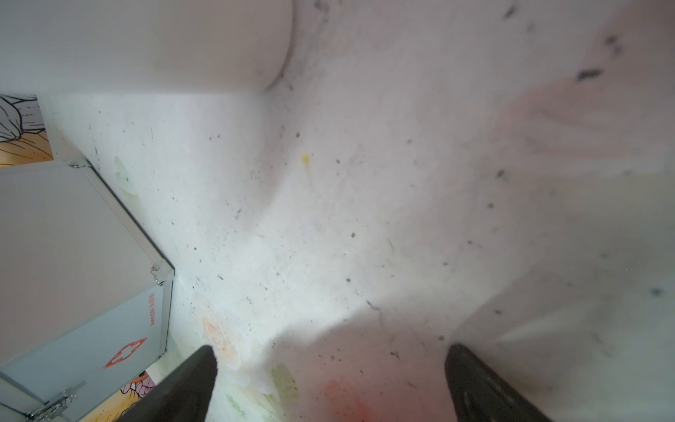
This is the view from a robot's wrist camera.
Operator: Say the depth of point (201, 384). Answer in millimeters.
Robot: About 82mm
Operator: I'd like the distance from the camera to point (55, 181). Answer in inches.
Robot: About 8.7in
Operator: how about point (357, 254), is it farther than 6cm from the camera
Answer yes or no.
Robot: Yes
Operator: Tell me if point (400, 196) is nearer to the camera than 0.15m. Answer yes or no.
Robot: Yes
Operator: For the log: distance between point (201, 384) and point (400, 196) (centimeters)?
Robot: About 9.2cm
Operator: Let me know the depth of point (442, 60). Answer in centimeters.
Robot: About 6.1cm
